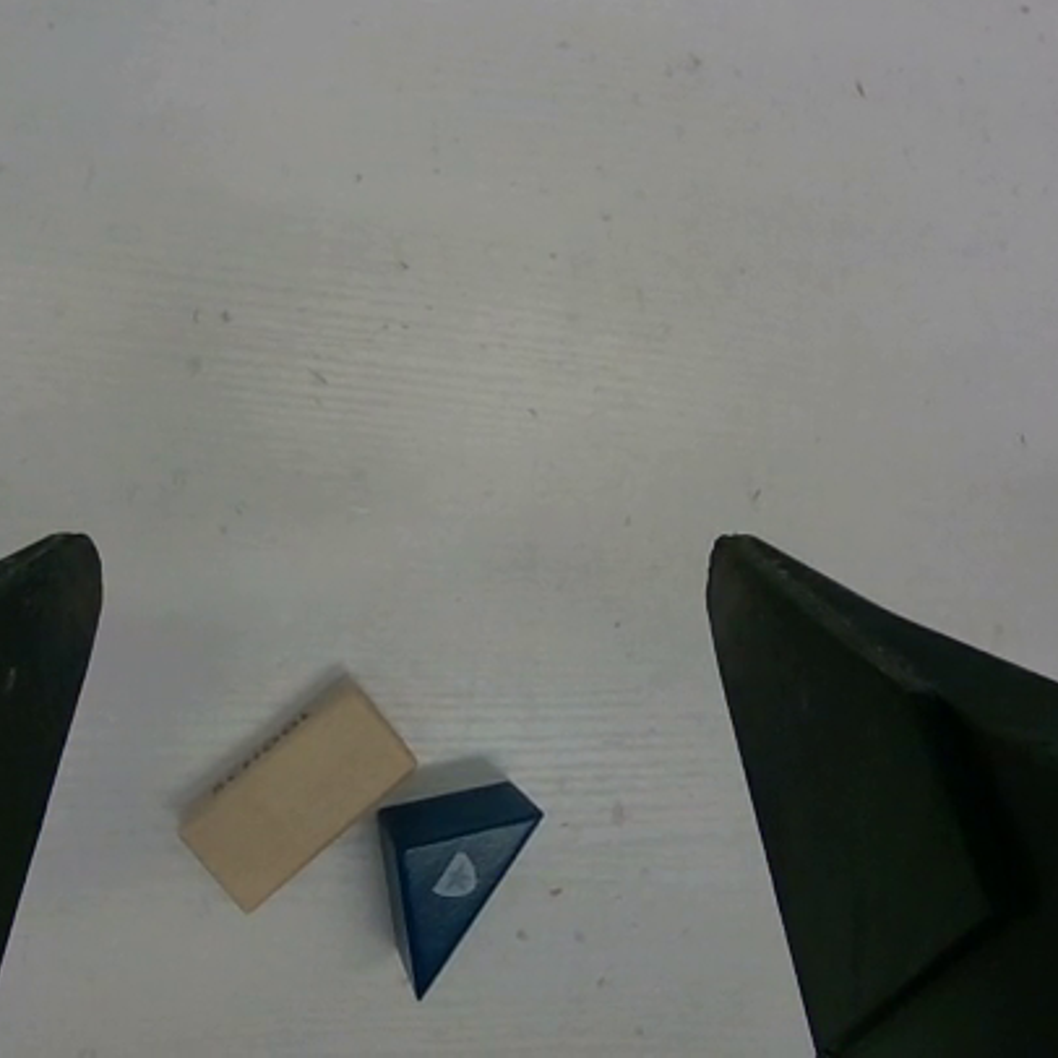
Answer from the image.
(1) The long tan block seen at (337, 759): how long?
Solution: 59 mm
(2) Judging by the image, how wide do you think the long tan block seen at (337, 759) is?
Solution: 31 mm
(3) What's the range from the camera to the blue block seen at (452, 848)?
Solution: 263 mm
